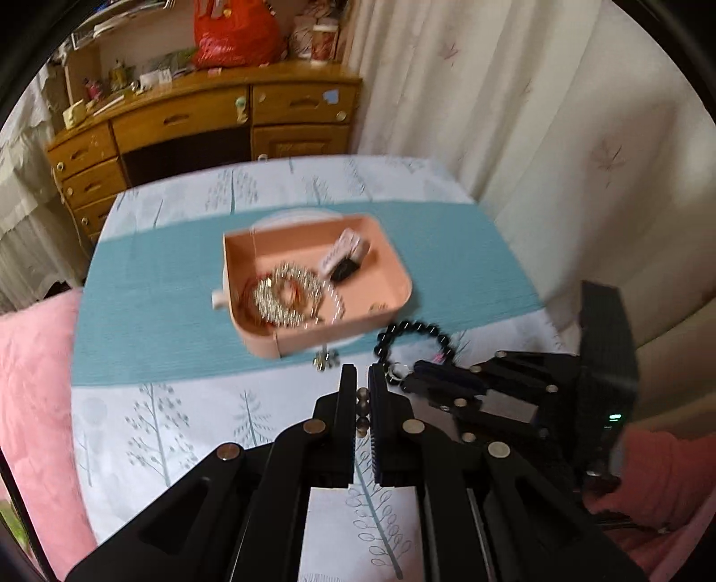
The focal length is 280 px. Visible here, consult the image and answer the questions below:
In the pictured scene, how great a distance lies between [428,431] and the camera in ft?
0.249

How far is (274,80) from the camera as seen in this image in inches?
22.94

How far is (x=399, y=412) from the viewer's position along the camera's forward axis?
90 millimetres

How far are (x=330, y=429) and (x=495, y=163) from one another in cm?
52.4

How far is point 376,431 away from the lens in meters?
0.081

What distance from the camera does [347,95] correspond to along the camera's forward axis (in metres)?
0.687

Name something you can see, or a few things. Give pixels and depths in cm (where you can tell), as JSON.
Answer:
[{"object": "pale curtain", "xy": [514, 112], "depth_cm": 32.4}, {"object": "beaded chain", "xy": [362, 409]}]

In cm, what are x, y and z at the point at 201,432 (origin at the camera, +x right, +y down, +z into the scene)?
(-14.2, 11.8, 20.3)

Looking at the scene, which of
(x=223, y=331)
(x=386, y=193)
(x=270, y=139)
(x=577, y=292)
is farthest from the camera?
(x=270, y=139)

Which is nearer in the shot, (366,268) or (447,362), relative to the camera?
(447,362)

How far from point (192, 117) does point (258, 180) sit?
54.9cm

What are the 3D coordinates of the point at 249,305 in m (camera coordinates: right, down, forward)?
(-0.109, 0.002, 0.269)

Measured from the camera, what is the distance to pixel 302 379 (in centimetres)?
24.9

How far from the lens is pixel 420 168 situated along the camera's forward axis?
19.09 inches

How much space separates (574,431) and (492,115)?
1.594ft

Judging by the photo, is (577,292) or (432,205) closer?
(577,292)

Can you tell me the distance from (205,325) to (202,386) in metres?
0.066

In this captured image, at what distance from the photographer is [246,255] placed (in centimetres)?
29.5
